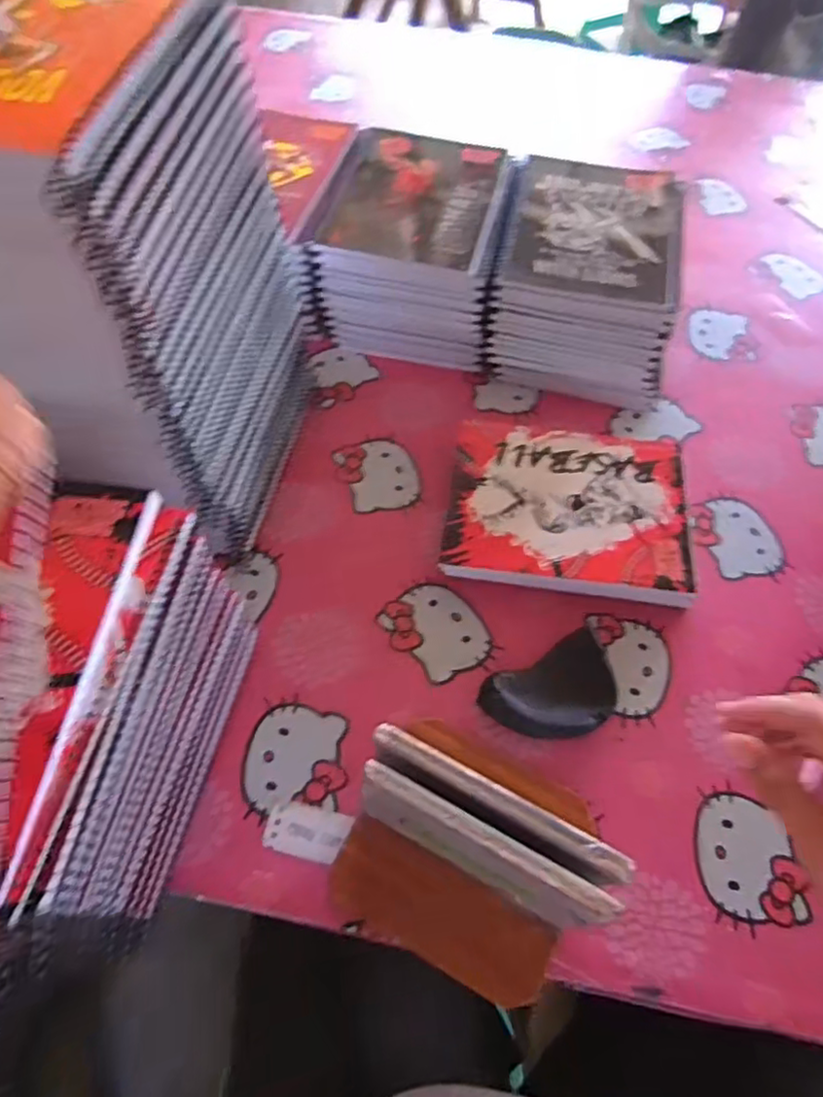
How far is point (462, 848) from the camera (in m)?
0.331
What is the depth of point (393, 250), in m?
0.591
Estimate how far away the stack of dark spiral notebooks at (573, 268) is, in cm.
63.5
